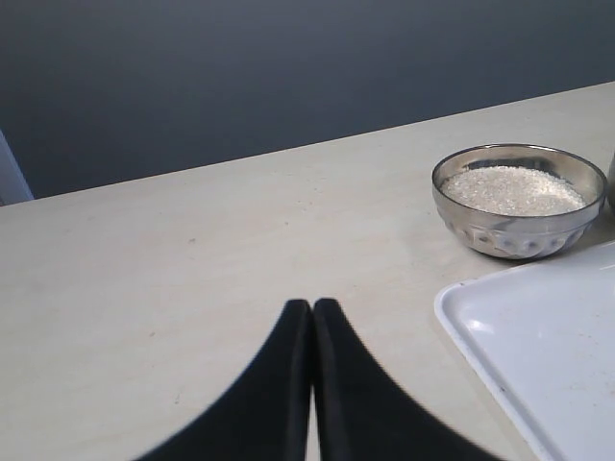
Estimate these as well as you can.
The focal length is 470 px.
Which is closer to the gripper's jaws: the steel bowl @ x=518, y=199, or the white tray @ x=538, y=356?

white tray

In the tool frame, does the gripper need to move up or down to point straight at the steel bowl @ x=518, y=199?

down

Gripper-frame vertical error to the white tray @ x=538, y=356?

5.6 inches down

